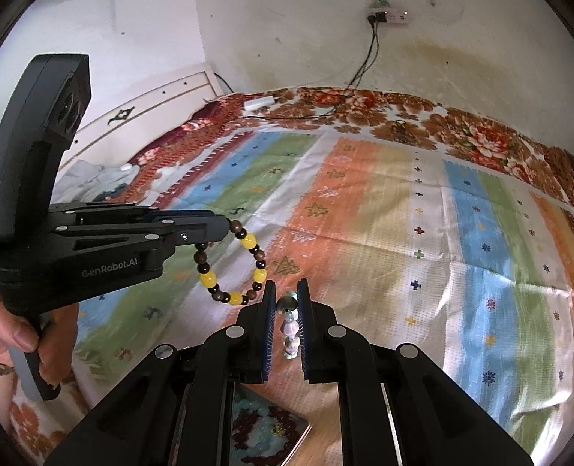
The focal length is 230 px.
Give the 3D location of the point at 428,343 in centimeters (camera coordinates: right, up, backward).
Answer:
(17.5, -13.8, -22.3)

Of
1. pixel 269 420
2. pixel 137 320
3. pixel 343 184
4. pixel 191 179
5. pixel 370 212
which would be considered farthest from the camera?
pixel 191 179

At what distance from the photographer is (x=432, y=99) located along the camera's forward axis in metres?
0.711

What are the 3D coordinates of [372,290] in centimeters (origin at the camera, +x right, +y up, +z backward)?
(11.8, -7.9, -29.6)

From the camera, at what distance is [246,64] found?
3.210 ft

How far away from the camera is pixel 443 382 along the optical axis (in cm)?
4.8

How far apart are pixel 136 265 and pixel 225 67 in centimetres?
137.4

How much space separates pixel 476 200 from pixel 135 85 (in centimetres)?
132.7

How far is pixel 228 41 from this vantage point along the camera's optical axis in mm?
895

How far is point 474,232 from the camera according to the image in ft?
1.093

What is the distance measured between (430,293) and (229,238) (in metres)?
0.338

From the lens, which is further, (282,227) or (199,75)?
(199,75)

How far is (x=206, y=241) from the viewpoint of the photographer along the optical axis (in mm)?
143

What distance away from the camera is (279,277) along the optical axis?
0.331 meters

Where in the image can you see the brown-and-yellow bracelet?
[230,265]

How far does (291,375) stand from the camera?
0.227 metres

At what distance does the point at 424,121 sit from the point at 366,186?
519 mm

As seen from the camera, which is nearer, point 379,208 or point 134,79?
point 379,208
